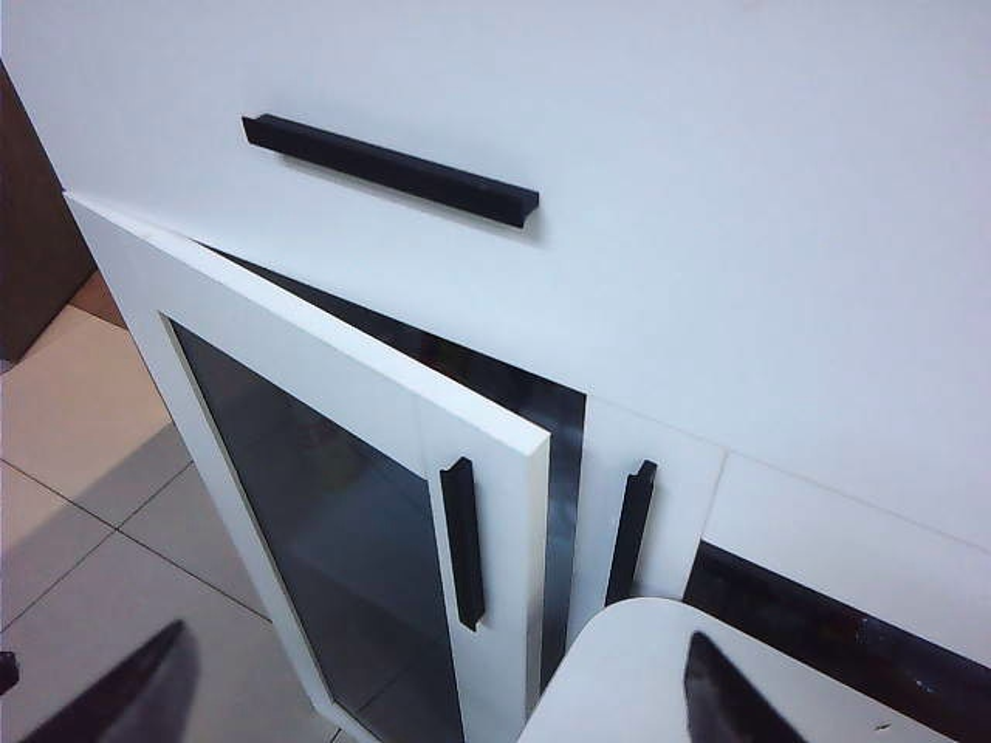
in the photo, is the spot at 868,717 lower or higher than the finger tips In the photo, the spot at 868,717 appears lower than the finger tips.
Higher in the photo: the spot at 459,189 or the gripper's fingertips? In the photo, the spot at 459,189 appears higher than the gripper's fingertips.
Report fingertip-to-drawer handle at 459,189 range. 21.5 cm away.
